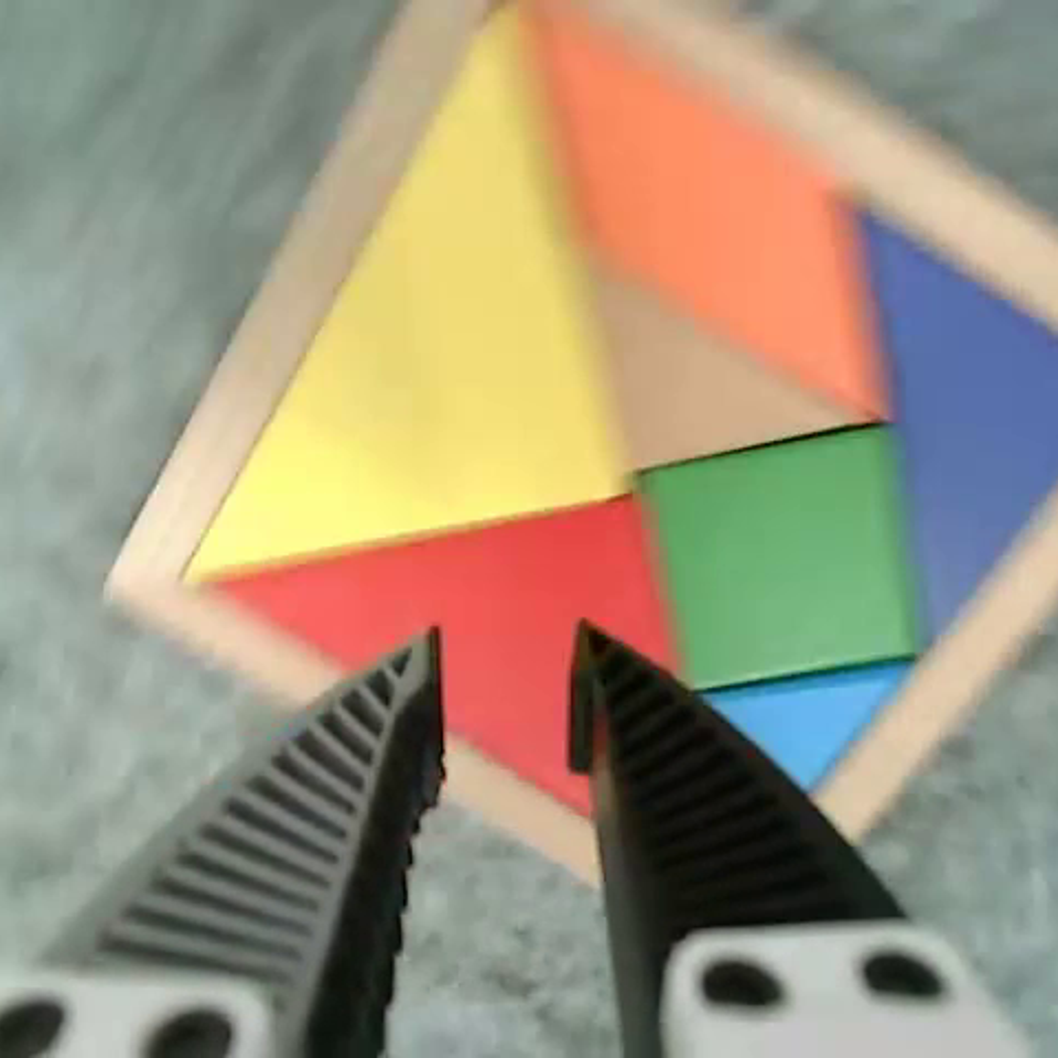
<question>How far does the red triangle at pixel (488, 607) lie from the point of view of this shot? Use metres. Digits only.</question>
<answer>0.148</answer>
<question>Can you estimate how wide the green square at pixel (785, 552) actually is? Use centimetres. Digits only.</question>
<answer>3.4</answer>
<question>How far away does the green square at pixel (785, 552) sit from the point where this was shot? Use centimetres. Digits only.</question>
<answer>14.1</answer>
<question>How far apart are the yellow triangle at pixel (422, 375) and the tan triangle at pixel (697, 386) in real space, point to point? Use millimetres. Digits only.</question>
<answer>37</answer>
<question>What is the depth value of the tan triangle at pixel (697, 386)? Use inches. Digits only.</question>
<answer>5.3</answer>
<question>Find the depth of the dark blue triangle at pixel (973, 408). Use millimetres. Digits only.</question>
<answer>136</answer>
